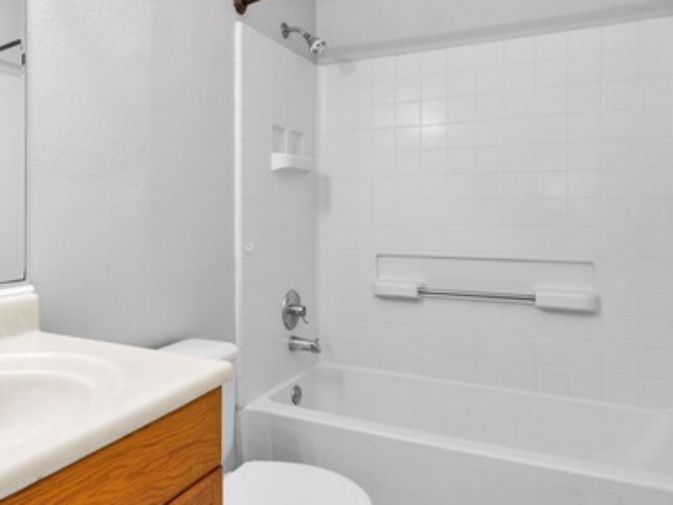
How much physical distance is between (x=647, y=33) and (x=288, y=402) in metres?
2.06

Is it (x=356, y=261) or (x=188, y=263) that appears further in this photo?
(x=356, y=261)

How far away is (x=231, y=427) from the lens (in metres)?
1.66

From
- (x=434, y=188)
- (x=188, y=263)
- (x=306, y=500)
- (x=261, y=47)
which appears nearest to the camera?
(x=306, y=500)

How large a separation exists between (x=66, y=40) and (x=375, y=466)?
5.41ft

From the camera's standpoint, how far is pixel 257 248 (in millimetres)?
2116

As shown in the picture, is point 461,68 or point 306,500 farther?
point 461,68

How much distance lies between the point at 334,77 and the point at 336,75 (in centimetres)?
1

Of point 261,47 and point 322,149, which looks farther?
point 322,149

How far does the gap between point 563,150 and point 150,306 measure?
1793 millimetres

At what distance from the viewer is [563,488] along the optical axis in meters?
1.68

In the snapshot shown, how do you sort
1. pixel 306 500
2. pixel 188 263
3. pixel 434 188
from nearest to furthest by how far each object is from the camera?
pixel 306 500 < pixel 188 263 < pixel 434 188

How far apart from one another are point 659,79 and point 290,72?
147 centimetres

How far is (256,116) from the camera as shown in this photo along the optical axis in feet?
6.81

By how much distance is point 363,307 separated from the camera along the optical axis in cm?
261

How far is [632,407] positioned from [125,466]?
212 cm

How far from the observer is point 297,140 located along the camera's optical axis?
8.10ft

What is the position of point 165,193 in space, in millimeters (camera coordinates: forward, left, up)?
(1587, 549, 188)

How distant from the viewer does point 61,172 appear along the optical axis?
4.06 ft

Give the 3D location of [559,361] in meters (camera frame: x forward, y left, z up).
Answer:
(2.34, -0.91, -0.45)

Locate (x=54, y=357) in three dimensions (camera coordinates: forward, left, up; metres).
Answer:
(0.95, 0.55, -0.20)

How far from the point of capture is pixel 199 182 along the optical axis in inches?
68.9

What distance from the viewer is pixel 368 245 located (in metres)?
2.60
